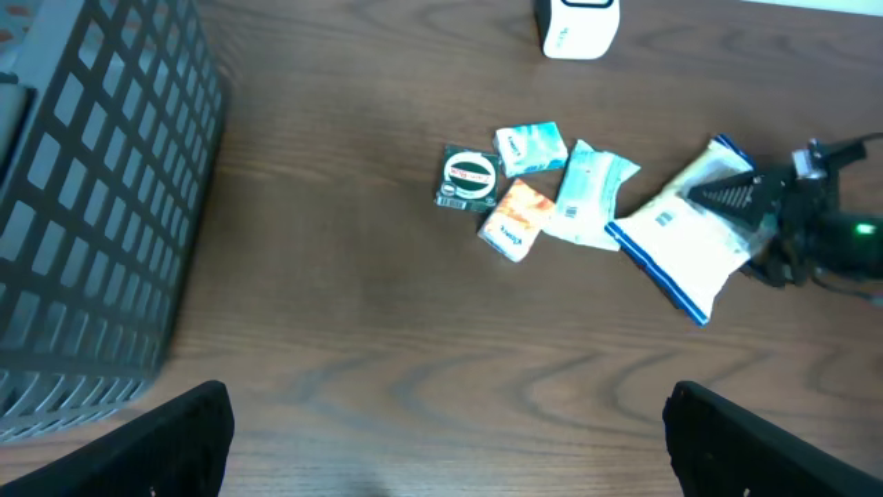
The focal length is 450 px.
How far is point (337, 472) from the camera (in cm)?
38.9
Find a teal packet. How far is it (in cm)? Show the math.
Position in the image: (467, 191)
Endpoints: (464, 209), (475, 151)
Size in the image = sqrt((475 - 464)**2 + (209 - 151)**2) = 59 px
Actual size ~ 6.6 cm
Distance from the camera = focal length * actual size / size in the image = 450 * 6.6 / 59 = 50.3 cm
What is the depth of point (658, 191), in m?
0.535
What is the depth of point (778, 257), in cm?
43.1
